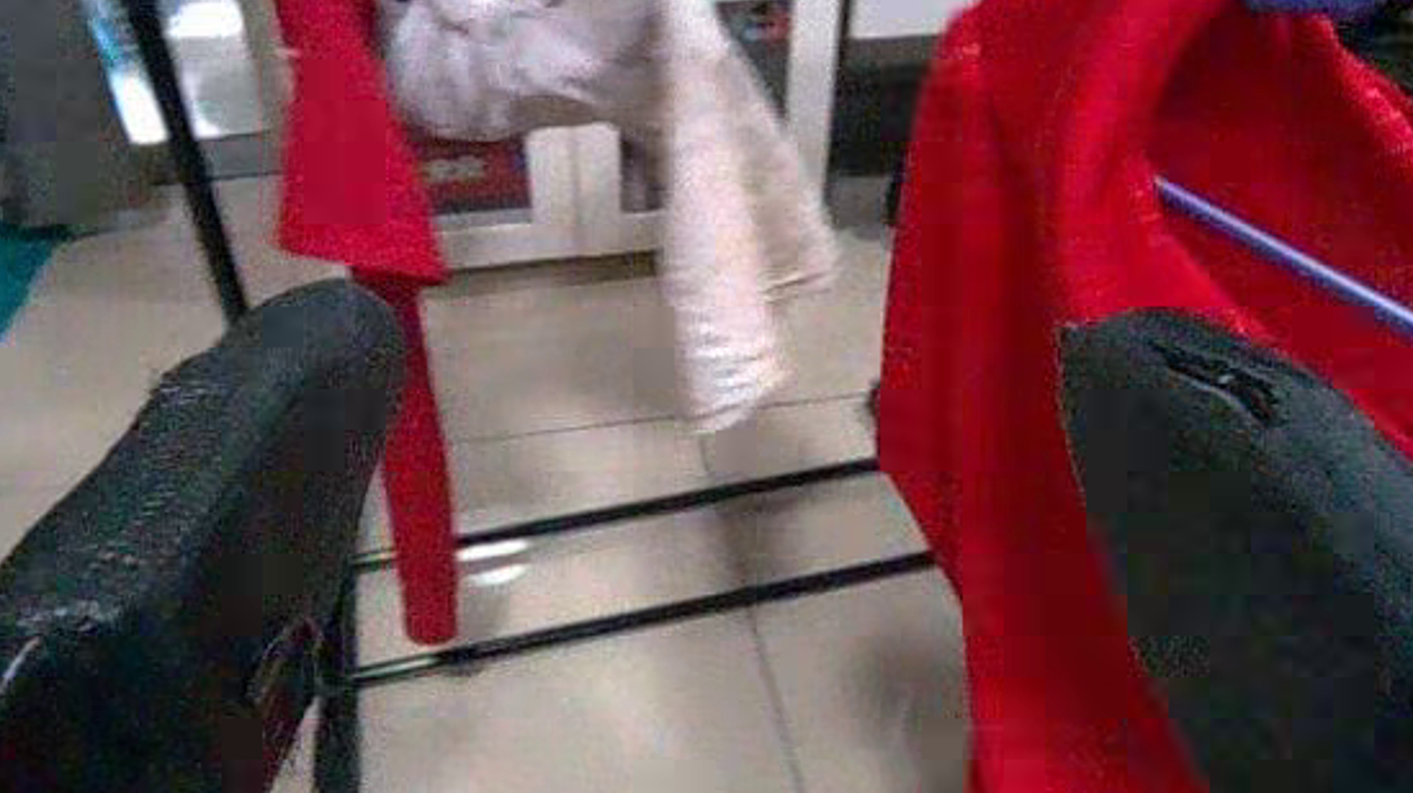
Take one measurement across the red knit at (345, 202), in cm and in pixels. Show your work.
True span ≈ 8.0 cm
Endpoints: (280, 217), (421, 185)
Span in pixels = √((421 − 280)² + (217 − 185)²) = 145 px
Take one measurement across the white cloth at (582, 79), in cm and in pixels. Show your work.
True span ≈ 20.0 cm
Endpoints: (445, 135), (722, 23)
Span in pixels = √((722 − 445)² + (135 − 23)²) = 299 px
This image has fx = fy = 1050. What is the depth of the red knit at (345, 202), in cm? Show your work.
Depth = focal length × true span / span in pixels = 1050 × 8.0 / 145 = 57.9 cm
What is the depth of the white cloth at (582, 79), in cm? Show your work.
Depth = focal length × true span / span in pixels = 1050 × 20.0 / 299 = 70.2 cm
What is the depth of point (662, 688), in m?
0.955
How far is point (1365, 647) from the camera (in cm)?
6.1
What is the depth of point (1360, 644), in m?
0.062
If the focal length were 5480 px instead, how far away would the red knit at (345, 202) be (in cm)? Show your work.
Depth = focal length × true span / span in pixels = 5480 × 8.0 / 145 = 302.3 cm
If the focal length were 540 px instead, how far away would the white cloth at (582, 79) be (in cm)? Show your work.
Depth = focal length × true span / span in pixels = 540 × 20.0 / 299 = 36.1 cm
